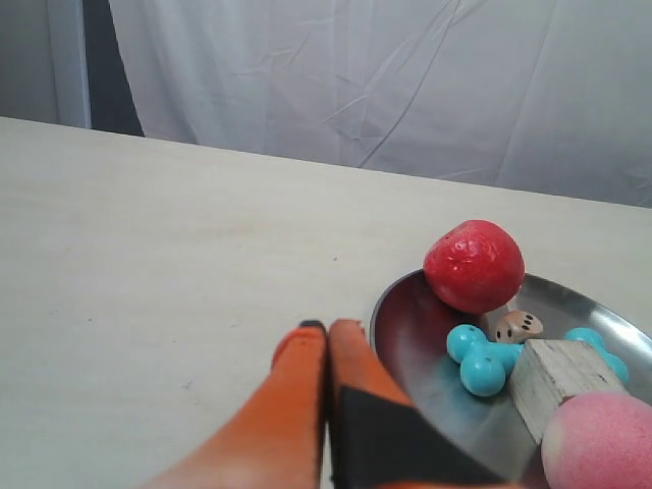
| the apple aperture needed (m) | 0.078 |
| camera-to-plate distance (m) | 0.428 |
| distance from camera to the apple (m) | 0.412 |
